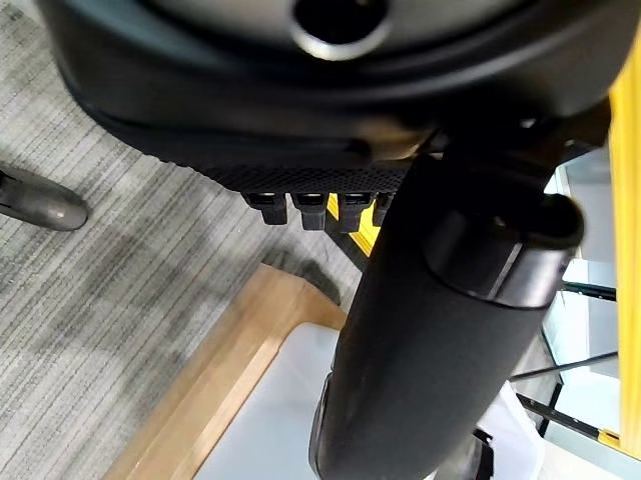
- Tell me the distance between pixel x=61, y=259 and pixel x=220, y=165. Measure in millimeters. Leave out the unit.
= 544
- How far would I have to move to get from pixel x=92, y=289 to pixel x=106, y=297 in a straight line (millimeters)? Leave out the unit.
= 24
- Estimate the real-world distance between pixel x=484, y=310 and pixel x=211, y=378. Measure in millimeters. Leave out the unit.
= 545
- distance camera pixel x=220, y=165
Measure in millimeters. Leave out the unit.
= 77
- Can you tell how far pixel x=211, y=378 is from the camera (millimeters)? Leave out the unit.
= 514
